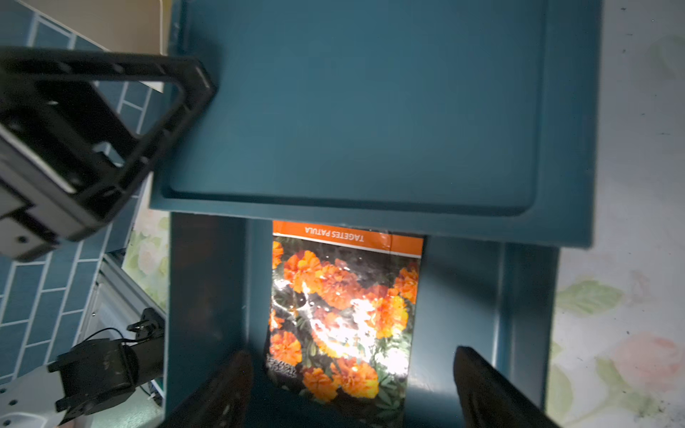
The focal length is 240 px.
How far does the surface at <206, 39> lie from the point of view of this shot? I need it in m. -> roughly 0.122 m
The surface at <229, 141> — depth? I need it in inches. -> roughly 4.4 in
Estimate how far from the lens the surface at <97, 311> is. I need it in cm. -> roughly 55.9 cm
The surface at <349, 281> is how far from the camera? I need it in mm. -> roughly 157 mm
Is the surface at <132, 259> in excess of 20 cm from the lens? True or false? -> true
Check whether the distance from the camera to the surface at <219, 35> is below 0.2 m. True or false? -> true
